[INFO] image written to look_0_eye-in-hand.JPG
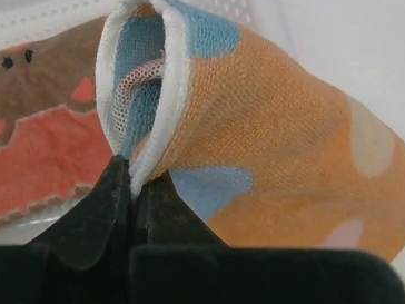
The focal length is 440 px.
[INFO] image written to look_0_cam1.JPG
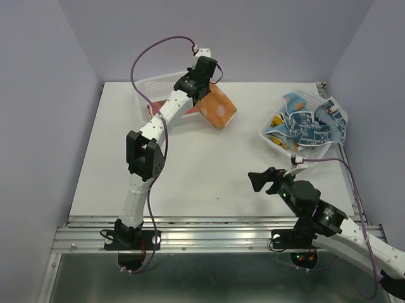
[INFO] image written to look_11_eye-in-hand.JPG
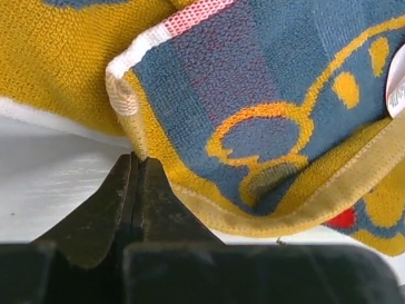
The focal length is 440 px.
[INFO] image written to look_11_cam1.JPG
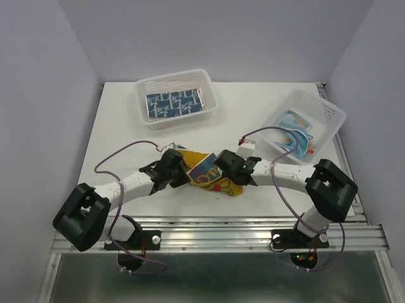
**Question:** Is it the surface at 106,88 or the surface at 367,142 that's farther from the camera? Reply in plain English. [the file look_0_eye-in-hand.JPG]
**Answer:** Of the surface at 106,88 and the surface at 367,142, the one with the larger depth is the surface at 367,142.

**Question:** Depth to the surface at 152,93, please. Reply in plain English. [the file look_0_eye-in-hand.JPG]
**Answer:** The photo places the surface at 152,93 at a depth of 5.2 in.

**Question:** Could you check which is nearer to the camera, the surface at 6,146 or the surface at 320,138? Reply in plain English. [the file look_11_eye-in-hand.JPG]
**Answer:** Between the surface at 6,146 and the surface at 320,138, the one more in the foreground is the surface at 6,146.

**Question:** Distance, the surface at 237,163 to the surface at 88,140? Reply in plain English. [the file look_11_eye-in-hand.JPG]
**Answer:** Measured point to point, the surface at 237,163 and the surface at 88,140 are 2.5 in apart.

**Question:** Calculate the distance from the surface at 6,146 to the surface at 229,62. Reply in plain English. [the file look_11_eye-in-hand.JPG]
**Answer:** A straight line from the surface at 6,146 to the surface at 229,62 would be 3.2 in long.

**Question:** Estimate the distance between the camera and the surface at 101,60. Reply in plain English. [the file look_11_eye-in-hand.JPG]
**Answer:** The camera is separated from the surface at 101,60 by 5.2 in.

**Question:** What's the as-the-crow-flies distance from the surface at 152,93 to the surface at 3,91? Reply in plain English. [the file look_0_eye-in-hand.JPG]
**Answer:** Measured in 3D, the distance from the surface at 152,93 to the surface at 3,91 is 9.4 in.

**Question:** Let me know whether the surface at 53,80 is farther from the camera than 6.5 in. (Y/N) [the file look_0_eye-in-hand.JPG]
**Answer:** Y

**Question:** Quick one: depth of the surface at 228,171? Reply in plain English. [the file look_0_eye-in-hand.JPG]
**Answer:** Seen from the camera, the surface at 228,171 lies at a depth of 6.2 in.

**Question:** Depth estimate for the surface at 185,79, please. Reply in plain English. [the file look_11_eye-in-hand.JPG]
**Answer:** The camera's distance to the surface at 185,79 comes out to 5.8 in.

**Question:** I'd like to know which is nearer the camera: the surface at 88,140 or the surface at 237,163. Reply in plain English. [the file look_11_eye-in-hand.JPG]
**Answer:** When the surface at 88,140 and the surface at 237,163 are compared by distance to the camera, the closer is the surface at 88,140.

